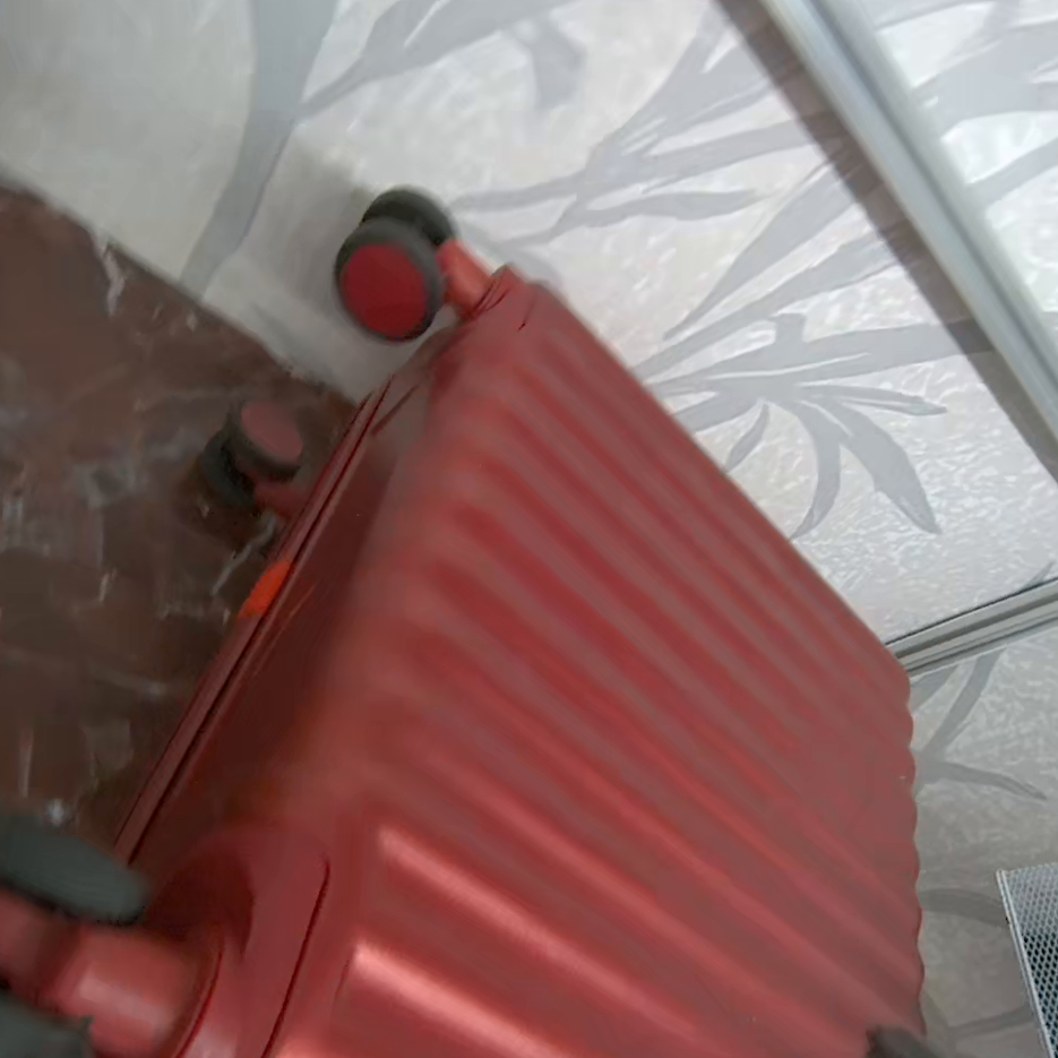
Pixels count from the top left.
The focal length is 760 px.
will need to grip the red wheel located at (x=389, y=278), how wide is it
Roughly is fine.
2 inches
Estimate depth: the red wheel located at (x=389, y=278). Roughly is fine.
14 inches
